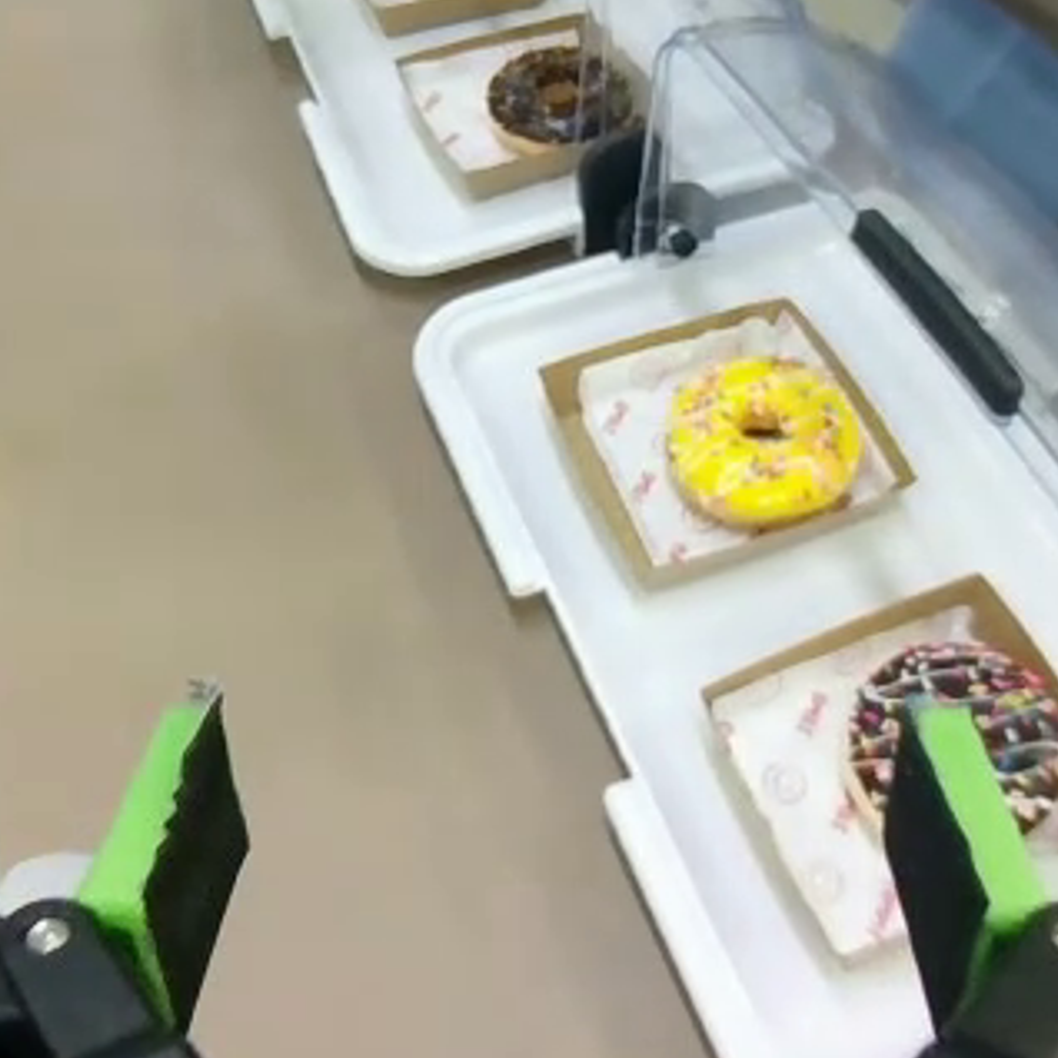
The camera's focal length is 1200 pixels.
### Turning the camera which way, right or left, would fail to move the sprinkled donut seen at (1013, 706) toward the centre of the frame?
left

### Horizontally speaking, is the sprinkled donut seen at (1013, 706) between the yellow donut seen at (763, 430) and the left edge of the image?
no

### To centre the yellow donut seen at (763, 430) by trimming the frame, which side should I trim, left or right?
left

